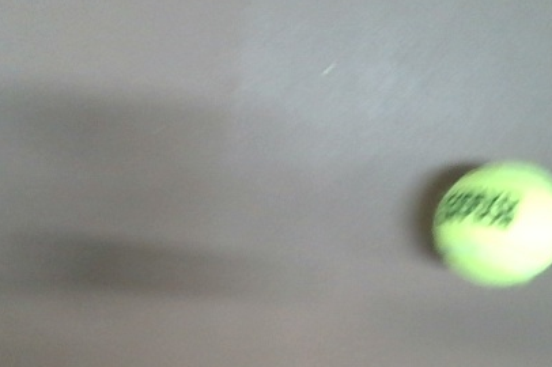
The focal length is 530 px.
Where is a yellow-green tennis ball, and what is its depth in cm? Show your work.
Pixel: (505, 219)
Edges: (503, 162), (503, 286)
Apparent span = 286 − 162 = 124 px
True span ≈ 6.9 cm
Distance from the camera = focal length × true span / apparent span = 530 × 6.9 / 124 = 29.5 cm
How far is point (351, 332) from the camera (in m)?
0.353
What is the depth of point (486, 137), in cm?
31.9
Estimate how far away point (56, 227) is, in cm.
33.5
